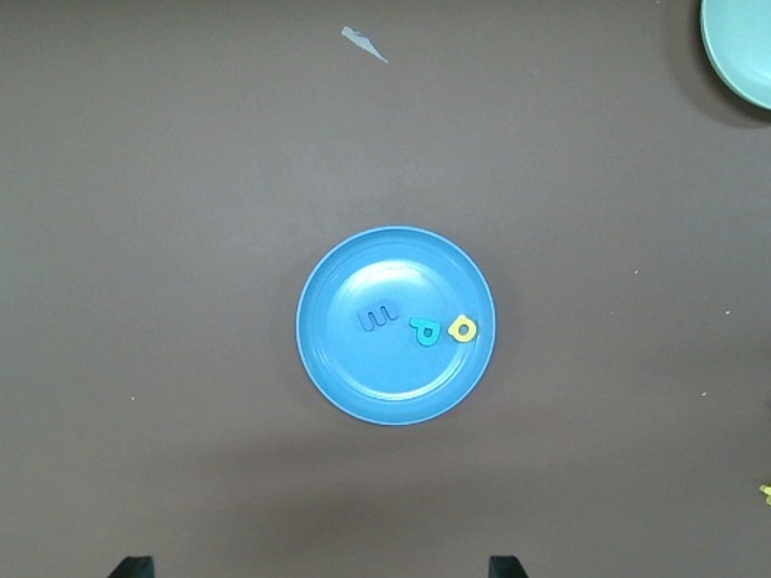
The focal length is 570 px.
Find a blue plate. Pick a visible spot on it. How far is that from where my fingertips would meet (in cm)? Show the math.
Where the fingertips would meet: pixel (323, 569), depth ≈ 16.4 cm
Blue plate: pixel (394, 313), depth ≈ 57.6 cm
Ahead = object depth - fingertip depth = 57.6 - 16.4 = 41.2 cm
Right of the fingertips ≈ 4.6 cm
Down from the fingertips ≈ -10.5 cm
Total distance = sqrt(ahead^2 + right^2 + down^2) = sqrt(41.2^2 + 4.6^2 + (-10.5)^2) = 42.8 cm
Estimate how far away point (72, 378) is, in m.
0.588
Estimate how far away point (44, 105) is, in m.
0.559
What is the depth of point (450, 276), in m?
0.572
